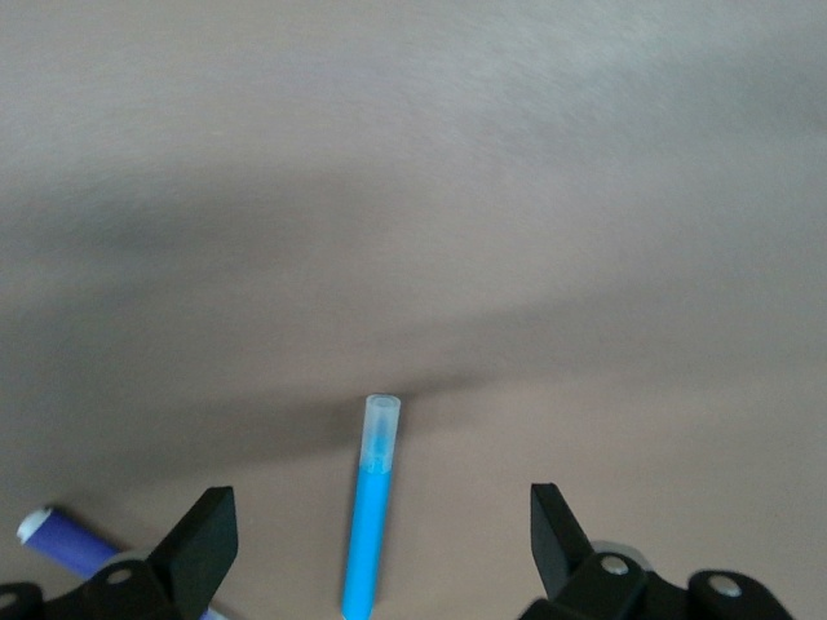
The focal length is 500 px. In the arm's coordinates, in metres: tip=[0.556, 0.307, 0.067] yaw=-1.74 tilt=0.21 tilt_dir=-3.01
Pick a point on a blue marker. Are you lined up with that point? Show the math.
Blue marker: pixel (383, 407)
Going straight down, the gripper lands at: (381, 402)
Gap right in the image ≈ 0.001 m
Gap up in the image ≈ -0.002 m
Image right, in the arm's axes = (cos(yaw), sin(yaw)) = (cos(-1.74), sin(-1.74)) = (-0.168, -0.986)
Image up, in the arm's axes = (-sin(yaw), cos(yaw)) = (0.986, -0.168)
Move = gap right × image right + gap up × image up = 0.001 × (-0.168, -0.986) + (-0.002) × (0.986, -0.168) = (-0.002, -0.001) m
New position = tip + move = (0.556, 0.307) + (-0.002, -0.001) = (0.554, 0.306) m
Length of the move = √((-0.002)² + (-0.001)²) = 0.002 m
Lined up (within 0.02 m)? 0.002 < 0.02, so yes
